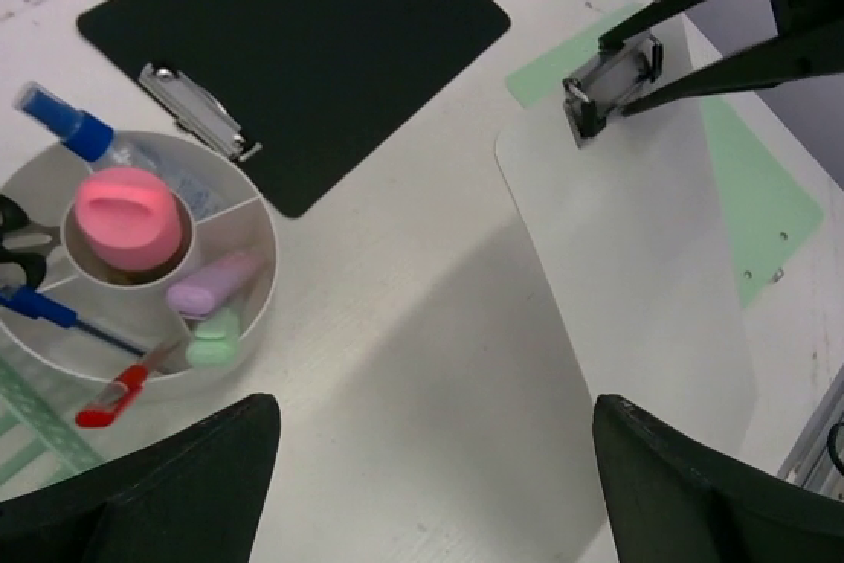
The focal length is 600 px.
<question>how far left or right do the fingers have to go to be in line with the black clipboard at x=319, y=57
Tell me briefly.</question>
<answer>Looks like 0.109 m to the left.</answer>
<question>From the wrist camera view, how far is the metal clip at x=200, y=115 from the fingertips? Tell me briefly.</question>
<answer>It measures 0.397 m.</answer>
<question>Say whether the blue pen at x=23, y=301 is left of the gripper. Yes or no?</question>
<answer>Yes.</answer>
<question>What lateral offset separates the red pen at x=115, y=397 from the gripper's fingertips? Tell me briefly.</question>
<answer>Estimate: 0.142 m to the left.</answer>
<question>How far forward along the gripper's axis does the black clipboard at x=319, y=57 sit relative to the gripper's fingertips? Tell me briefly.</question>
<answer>I'd say 0.415 m.</answer>
